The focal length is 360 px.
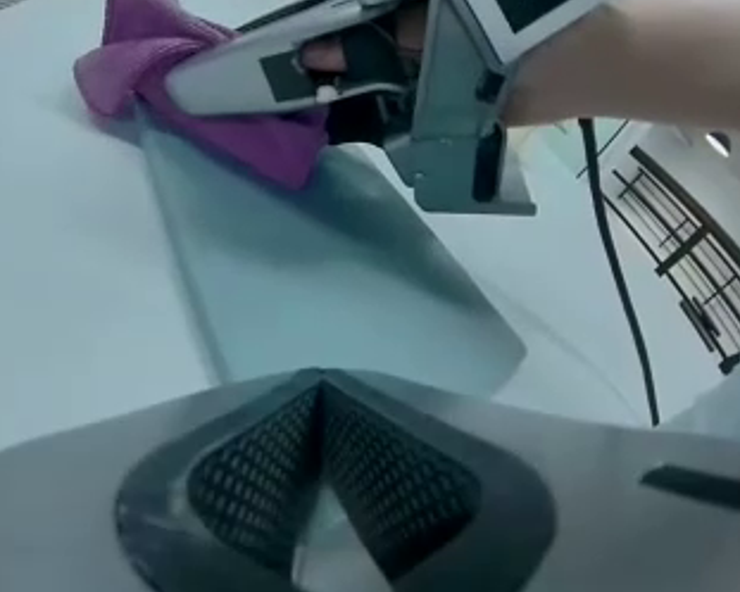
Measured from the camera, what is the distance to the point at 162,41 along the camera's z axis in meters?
0.11

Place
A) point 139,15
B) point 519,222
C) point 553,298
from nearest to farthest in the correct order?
point 139,15, point 553,298, point 519,222

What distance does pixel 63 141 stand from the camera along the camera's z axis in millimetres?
121

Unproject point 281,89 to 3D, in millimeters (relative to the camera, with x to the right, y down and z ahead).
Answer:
(-32, -77, 116)

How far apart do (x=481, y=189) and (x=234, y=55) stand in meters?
0.13

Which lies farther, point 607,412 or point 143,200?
point 607,412

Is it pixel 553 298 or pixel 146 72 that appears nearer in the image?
pixel 146 72

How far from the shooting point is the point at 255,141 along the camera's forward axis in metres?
0.15

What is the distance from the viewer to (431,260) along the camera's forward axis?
21.3cm

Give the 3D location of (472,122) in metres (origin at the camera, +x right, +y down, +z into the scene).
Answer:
(0.037, -0.058, 0.113)

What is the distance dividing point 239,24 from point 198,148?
0.31 metres

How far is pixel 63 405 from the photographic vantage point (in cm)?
8.4

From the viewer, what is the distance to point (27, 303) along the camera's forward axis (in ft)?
0.29

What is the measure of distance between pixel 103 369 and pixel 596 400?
28.0cm

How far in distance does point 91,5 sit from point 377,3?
0.31 meters

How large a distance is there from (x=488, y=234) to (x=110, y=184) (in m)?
0.28

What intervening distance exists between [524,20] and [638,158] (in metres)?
4.24

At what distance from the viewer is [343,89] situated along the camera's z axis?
0.12 meters

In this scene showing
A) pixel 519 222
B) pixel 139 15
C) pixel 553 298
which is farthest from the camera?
pixel 519 222

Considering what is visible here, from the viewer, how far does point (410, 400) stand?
10.2 cm

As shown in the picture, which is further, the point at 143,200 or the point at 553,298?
the point at 553,298

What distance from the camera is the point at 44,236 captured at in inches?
3.95

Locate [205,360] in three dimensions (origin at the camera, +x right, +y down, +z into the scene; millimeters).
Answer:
(-55, 24, 118)
